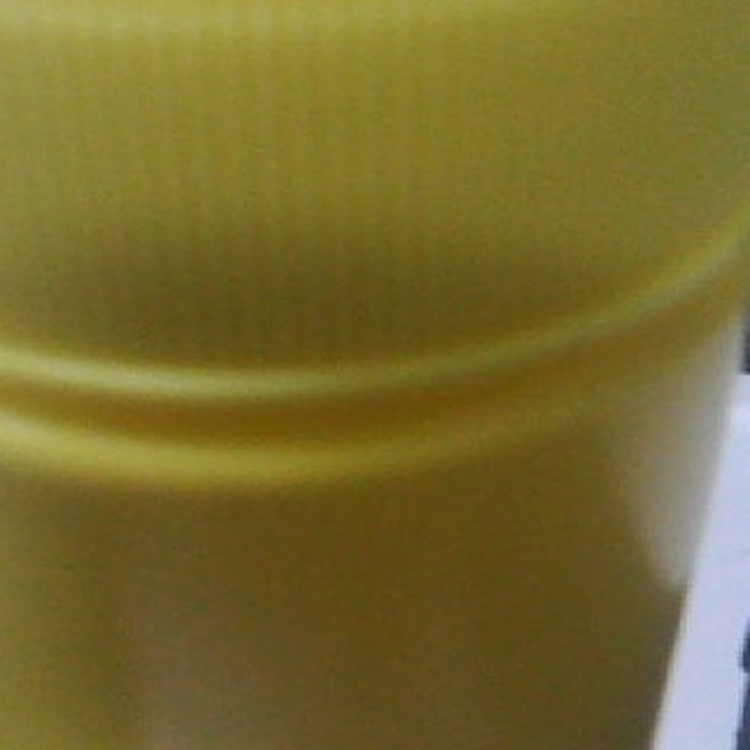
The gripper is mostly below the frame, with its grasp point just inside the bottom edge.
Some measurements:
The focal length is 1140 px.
Find the left/right offset of the cup at <276, 257> relative to the tips of the gripper. (Unit: m) Positive means right. -> -0.006
Please report the distance between the lens and the cup at <276, 257>. (Unit: m) -> 0.074
